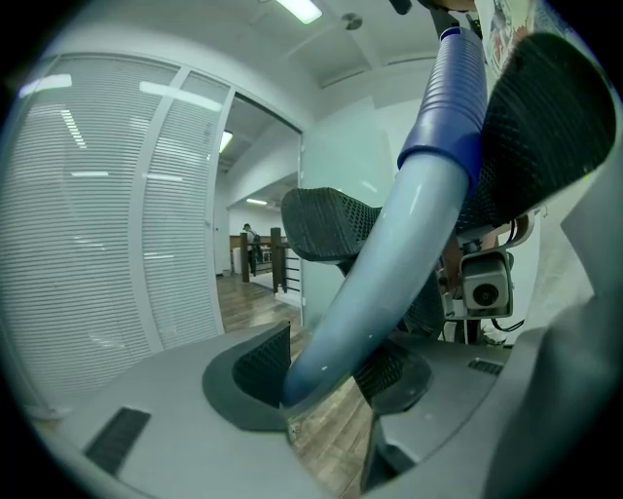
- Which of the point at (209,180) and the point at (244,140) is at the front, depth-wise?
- It's the point at (209,180).
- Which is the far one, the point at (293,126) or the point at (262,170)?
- The point at (262,170).
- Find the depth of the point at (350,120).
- Depth: 1.2m.
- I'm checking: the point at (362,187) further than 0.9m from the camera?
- yep
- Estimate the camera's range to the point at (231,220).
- I'd say 4.4m.
